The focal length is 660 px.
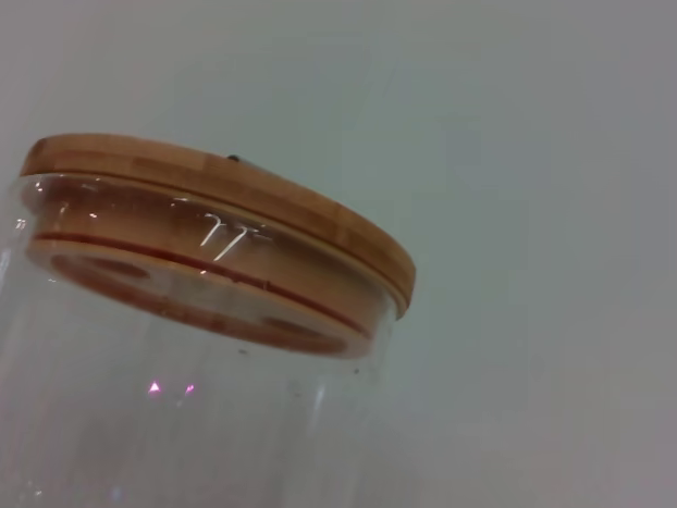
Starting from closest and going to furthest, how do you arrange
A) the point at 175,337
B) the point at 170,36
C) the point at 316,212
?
the point at 316,212, the point at 175,337, the point at 170,36

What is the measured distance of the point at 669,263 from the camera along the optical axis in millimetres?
346

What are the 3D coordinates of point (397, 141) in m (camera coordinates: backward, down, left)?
(-0.394, -0.067, -0.036)

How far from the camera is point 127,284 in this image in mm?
285

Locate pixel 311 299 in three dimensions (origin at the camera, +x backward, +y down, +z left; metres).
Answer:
(-0.215, 0.015, 0.009)

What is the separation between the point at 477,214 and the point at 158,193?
221 millimetres

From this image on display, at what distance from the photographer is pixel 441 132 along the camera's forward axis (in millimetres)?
390

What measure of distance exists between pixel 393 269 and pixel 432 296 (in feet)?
0.462

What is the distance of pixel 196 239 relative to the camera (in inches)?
7.95

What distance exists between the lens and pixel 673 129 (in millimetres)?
361

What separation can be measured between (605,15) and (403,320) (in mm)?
212

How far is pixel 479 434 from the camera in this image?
34.4 centimetres

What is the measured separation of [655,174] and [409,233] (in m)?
0.136

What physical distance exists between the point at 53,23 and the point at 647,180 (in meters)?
0.367

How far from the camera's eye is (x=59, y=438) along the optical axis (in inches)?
13.02

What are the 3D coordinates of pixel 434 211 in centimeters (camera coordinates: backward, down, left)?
(-38.0, -2.5, -5.6)

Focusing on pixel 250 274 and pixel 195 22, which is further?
pixel 195 22

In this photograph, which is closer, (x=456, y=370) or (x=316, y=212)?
(x=316, y=212)

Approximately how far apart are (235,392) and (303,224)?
16.3 cm

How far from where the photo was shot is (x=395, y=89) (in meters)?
0.402

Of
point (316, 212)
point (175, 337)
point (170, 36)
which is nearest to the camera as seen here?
point (316, 212)

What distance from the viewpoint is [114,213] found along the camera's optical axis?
20.6cm

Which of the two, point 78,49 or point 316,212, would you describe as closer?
point 316,212
